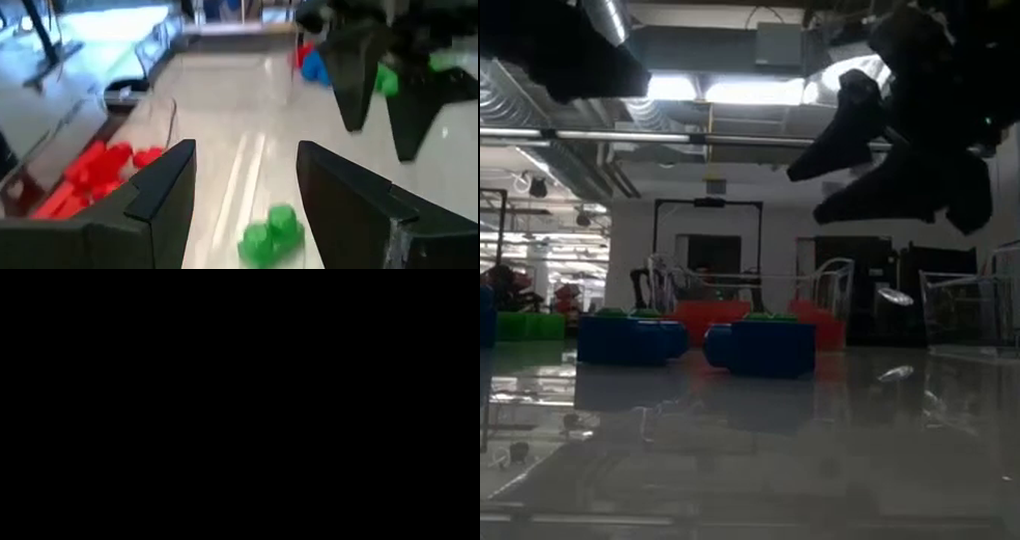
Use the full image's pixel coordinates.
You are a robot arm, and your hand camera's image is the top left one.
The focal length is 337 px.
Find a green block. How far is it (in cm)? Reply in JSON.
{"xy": [274, 234], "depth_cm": 31.6}
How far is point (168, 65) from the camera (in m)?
0.692
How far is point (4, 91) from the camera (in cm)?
268.7
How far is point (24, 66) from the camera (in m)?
3.028
